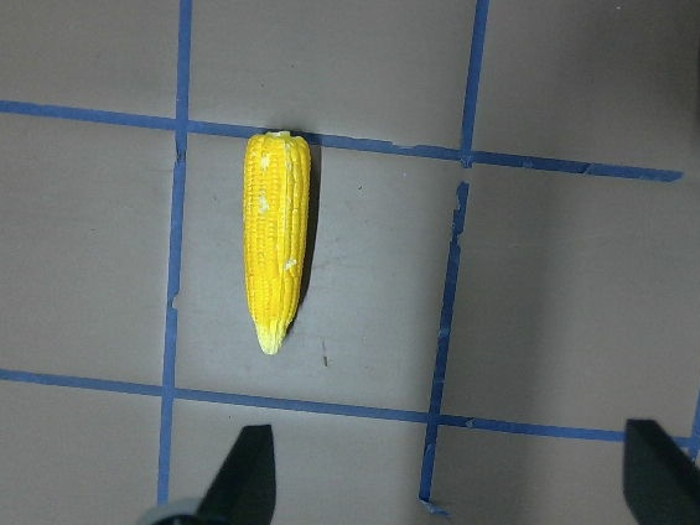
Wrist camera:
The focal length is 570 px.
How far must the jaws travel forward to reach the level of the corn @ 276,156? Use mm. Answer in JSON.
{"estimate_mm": 293}

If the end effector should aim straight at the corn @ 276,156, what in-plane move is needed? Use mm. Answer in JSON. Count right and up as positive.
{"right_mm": -108, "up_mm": 84}

